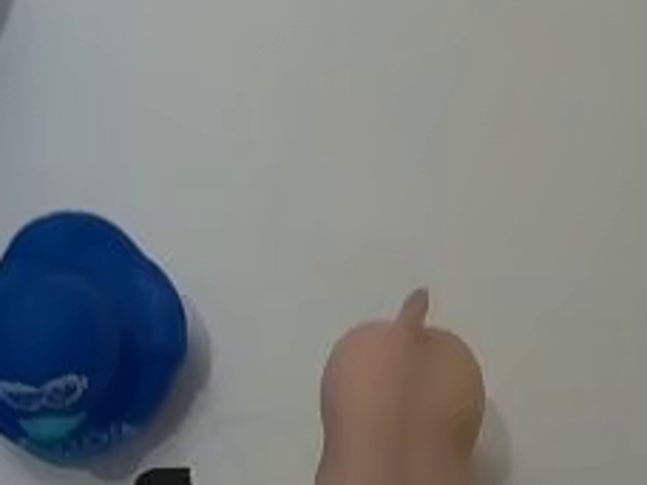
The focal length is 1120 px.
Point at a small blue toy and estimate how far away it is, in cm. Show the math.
Pixel: (72, 347)
Opposite edges: (9, 439), (137, 247)
Apparent size = √((137 − 9)² + (439 − 247)²) = 231 px
Real size ≈ 4.6 cm
Distance from the camera = focal length × real size ÷ apparent size = 1120 × 4.6 ÷ 231 = 22.3 cm
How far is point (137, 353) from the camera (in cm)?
21.9
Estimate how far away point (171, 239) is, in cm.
25.9
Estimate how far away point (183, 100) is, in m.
0.278
